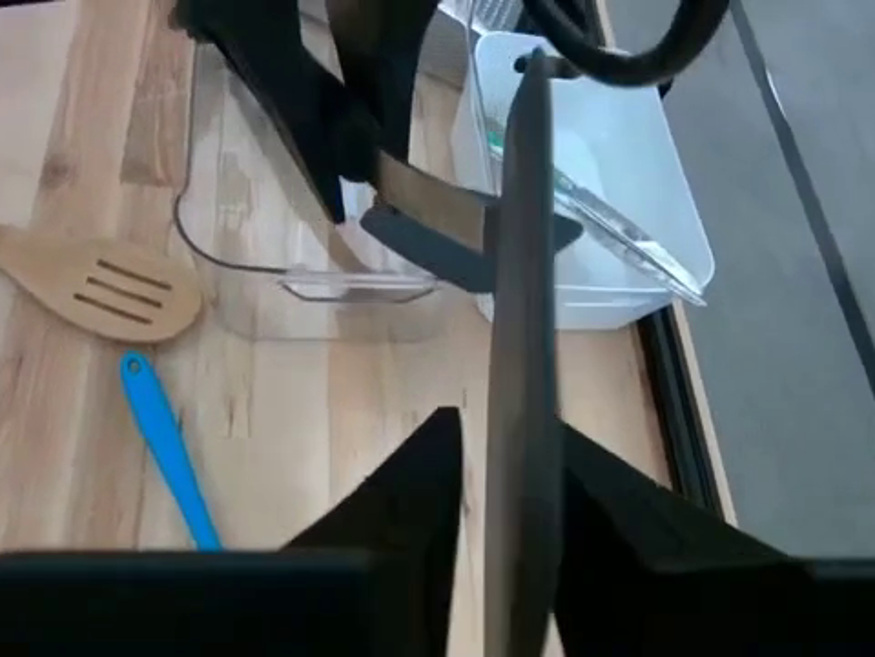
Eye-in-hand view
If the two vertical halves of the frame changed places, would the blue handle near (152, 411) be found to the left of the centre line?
no
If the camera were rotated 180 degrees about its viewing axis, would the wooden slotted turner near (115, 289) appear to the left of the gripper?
no
